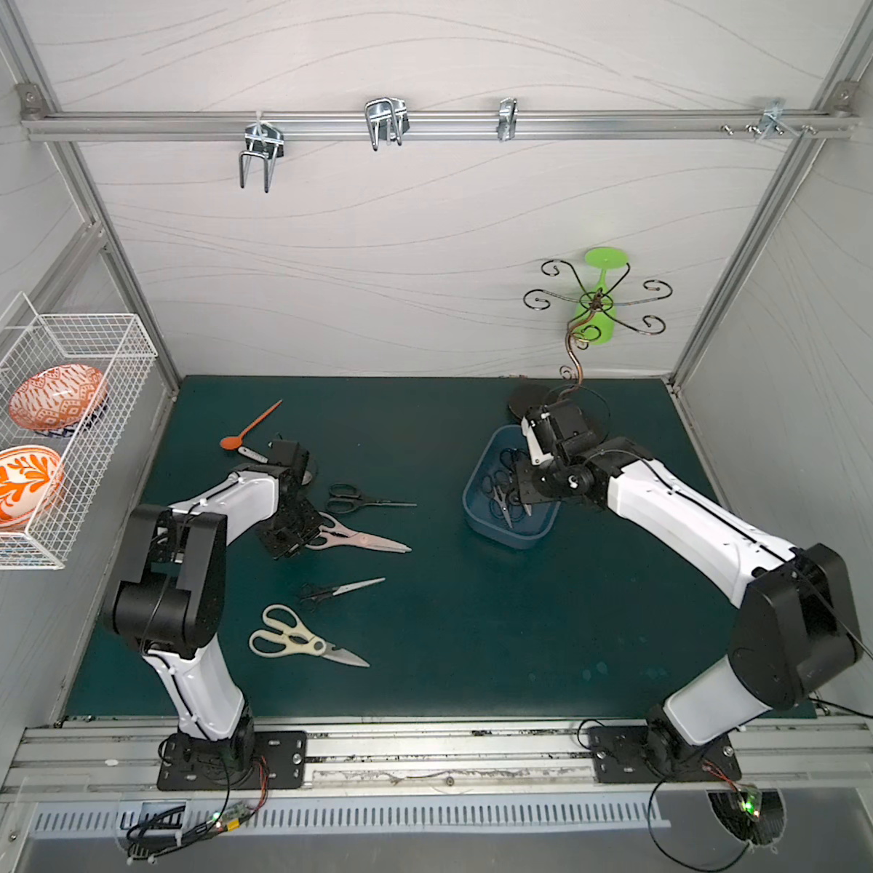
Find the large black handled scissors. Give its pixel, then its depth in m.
(344, 499), 1.030 m
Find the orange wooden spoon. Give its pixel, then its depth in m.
(236, 442), 1.117 m
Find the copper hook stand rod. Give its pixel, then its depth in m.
(588, 323), 0.953 m
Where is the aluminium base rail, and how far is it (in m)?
(50, 759), 0.763 m
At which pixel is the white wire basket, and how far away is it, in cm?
(10, 468), 64.7 cm
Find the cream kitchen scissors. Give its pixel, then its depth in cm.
(287, 633), 86.1 cm
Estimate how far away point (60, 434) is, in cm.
67.5
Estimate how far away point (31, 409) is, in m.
0.71
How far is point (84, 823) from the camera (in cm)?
70.8
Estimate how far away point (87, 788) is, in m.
0.74
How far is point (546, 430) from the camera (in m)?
0.70
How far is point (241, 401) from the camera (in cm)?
119.4
